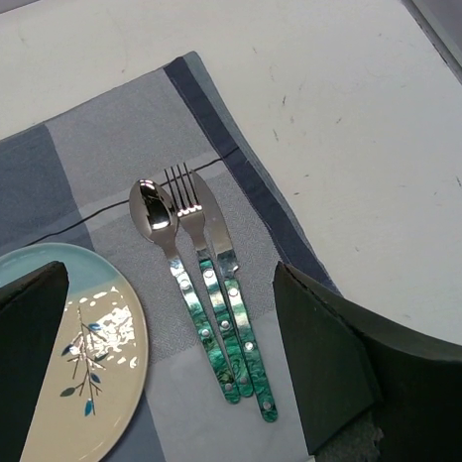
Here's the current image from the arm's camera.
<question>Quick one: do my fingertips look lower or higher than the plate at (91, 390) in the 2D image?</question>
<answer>Higher</answer>
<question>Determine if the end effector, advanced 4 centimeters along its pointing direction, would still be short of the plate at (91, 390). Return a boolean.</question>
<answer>False</answer>
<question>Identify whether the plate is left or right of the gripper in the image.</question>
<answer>Left</answer>
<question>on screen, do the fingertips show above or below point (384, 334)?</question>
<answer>Above</answer>
